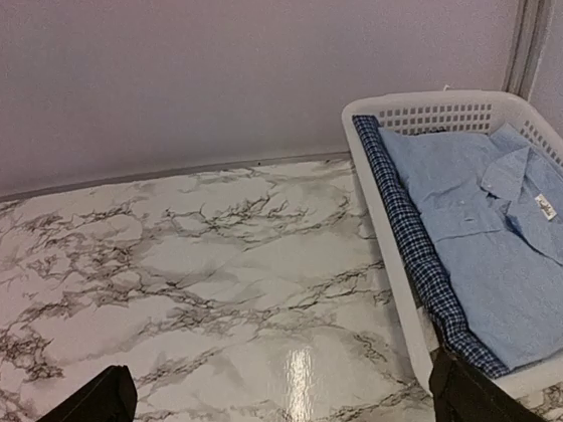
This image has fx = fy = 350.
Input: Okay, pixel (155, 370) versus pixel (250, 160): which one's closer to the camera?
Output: Pixel (155, 370)
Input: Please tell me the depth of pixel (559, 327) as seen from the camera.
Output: Around 22.1 centimeters
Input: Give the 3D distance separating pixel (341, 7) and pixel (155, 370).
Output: Around 45.4 centimeters
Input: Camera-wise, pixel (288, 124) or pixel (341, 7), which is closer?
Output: Pixel (341, 7)
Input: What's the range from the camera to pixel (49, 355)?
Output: Around 33.7 centimeters
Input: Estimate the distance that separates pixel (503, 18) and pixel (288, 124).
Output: Around 33.9 centimeters
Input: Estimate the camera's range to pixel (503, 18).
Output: Around 33.8 centimeters
